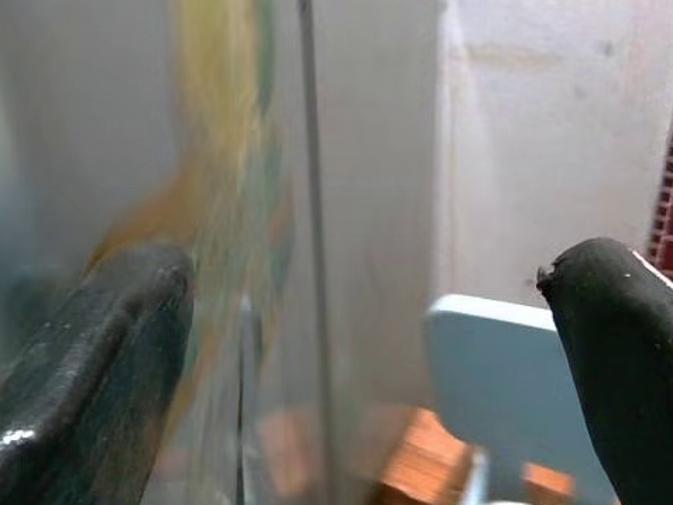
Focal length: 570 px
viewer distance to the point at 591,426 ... 9 cm.
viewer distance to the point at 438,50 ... 82 cm.
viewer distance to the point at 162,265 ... 9 cm.
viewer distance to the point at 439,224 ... 91 cm.
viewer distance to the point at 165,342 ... 8 cm.
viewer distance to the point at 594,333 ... 9 cm.
